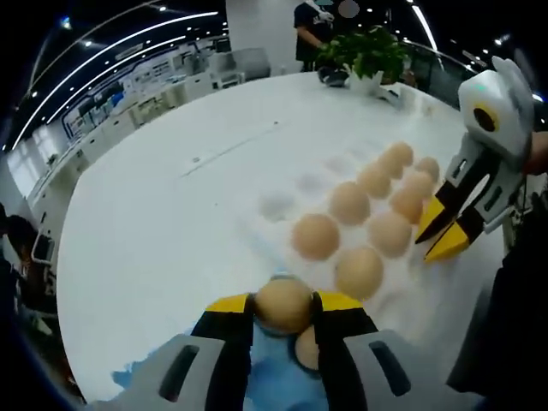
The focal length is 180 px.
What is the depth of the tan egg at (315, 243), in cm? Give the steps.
True span ≈ 3.9 cm
Endpoints: (315, 214), (315, 259)
Apparent span = 259 − 214 = 45 px
Depth = focal length × true span ÷ apparent span = 180 × 3.9 ÷ 45 = 15.6 cm
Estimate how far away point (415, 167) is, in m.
0.218
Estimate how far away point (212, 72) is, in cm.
187.0
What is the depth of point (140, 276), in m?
0.172
